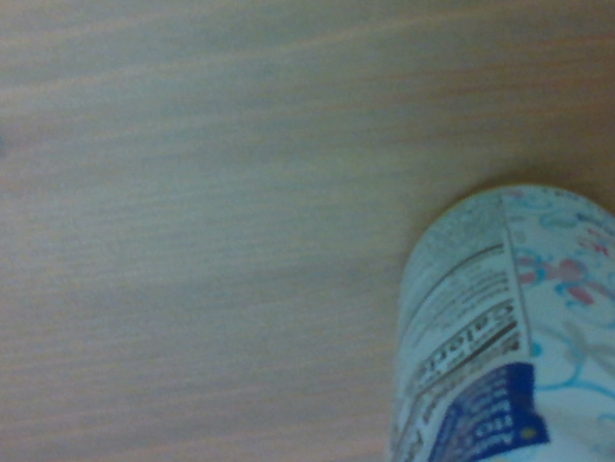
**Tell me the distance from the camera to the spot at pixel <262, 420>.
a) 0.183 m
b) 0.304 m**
b

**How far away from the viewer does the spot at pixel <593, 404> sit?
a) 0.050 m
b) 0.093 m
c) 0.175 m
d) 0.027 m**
c

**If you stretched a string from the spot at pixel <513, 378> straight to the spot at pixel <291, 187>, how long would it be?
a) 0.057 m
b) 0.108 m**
b

